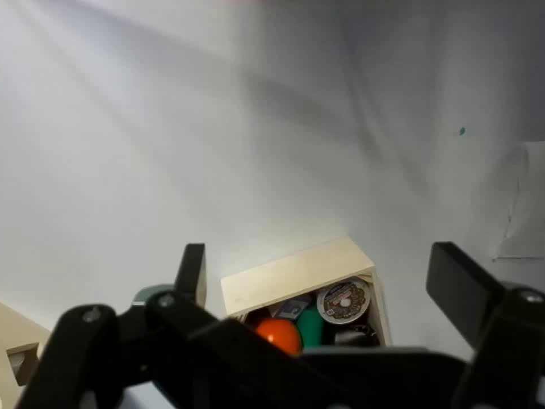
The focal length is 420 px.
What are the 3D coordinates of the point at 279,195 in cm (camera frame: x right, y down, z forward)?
(0.6, -0.8, 37.4)

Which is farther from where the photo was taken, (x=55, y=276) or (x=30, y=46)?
(x=55, y=276)

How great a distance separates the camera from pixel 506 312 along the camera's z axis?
0.109 meters

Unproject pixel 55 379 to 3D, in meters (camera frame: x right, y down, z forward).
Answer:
(-0.045, 0.036, 0.083)

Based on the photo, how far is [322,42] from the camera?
1.092 ft

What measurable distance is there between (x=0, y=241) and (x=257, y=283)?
222 mm

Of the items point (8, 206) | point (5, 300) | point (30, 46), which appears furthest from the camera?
point (5, 300)

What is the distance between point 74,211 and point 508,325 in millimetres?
327

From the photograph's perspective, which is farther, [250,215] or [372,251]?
[372,251]

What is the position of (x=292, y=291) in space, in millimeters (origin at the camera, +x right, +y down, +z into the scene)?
(16, 73, 350)

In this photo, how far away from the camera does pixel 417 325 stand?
0.466 m

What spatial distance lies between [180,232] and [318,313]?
0.148 metres

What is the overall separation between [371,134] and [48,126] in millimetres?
266

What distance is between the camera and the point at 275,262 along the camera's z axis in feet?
1.295

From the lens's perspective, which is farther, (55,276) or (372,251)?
(372,251)

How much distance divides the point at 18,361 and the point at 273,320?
0.219 metres

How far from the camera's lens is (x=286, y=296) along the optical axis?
0.348 metres

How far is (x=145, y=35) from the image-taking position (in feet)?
0.996

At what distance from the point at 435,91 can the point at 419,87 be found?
0.051 ft

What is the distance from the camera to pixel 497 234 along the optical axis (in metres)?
0.439

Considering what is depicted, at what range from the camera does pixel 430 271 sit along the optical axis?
0.543ft

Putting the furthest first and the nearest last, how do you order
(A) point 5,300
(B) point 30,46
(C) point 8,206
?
(A) point 5,300, (C) point 8,206, (B) point 30,46

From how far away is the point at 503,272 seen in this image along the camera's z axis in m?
0.460
